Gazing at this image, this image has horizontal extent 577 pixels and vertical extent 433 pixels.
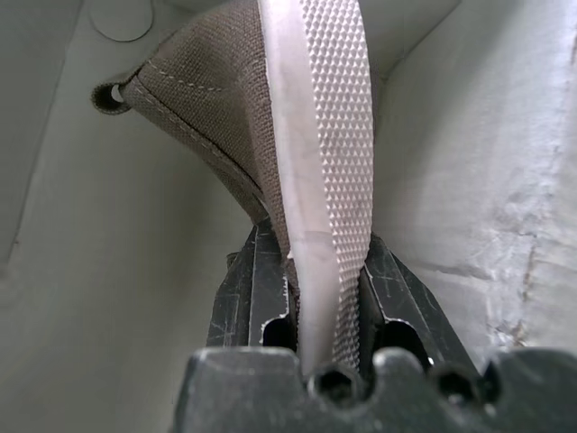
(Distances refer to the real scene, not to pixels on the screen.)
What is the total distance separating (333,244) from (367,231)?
0.033ft

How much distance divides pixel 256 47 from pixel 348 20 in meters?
0.019

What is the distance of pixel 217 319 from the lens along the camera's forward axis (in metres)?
0.062

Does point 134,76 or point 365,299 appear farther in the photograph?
point 134,76

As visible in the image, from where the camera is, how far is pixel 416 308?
63 mm

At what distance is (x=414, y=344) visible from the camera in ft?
0.199

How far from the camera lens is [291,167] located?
0.064 metres

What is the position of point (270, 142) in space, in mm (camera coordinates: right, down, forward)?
(-3, -15, 73)

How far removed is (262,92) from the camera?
75 millimetres

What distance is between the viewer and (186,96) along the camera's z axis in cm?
9.6

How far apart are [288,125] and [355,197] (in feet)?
0.061

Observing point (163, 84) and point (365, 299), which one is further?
point (163, 84)

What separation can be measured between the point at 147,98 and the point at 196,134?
0.056 feet

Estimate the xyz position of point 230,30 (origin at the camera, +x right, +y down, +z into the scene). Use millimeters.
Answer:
(-12, -42, 80)

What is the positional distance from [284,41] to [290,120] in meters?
0.015

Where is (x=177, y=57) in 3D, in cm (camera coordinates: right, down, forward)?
(-2.8, -4.1, 9.2)

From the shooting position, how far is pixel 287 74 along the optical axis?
64 mm

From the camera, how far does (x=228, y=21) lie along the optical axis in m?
0.080

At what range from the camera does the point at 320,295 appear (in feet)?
0.209

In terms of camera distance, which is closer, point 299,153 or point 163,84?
point 299,153
